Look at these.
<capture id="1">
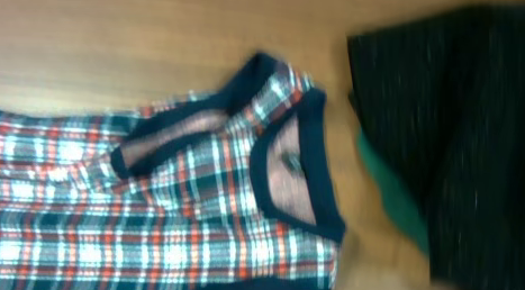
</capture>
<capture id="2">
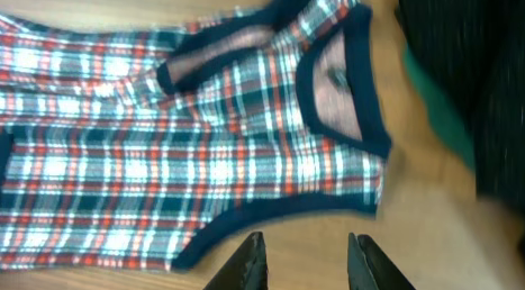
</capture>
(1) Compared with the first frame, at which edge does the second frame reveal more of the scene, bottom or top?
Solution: bottom
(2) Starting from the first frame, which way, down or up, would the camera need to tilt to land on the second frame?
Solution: down
